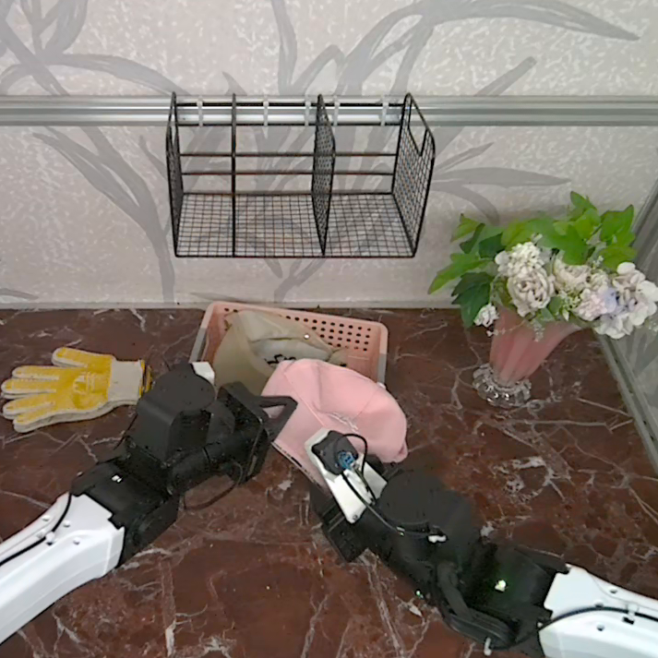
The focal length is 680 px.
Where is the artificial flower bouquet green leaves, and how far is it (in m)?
(532, 271), 0.855 m
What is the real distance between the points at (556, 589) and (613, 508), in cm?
51.2
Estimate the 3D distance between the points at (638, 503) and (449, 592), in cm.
57.8
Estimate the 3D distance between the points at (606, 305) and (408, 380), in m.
0.344
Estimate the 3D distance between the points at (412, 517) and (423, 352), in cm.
66.0
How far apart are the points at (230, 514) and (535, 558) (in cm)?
49.1
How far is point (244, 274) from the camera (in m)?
1.220
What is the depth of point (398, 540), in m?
0.579
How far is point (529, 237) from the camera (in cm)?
88.5
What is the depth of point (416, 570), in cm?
60.8
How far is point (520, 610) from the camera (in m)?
0.540
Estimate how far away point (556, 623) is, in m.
0.523
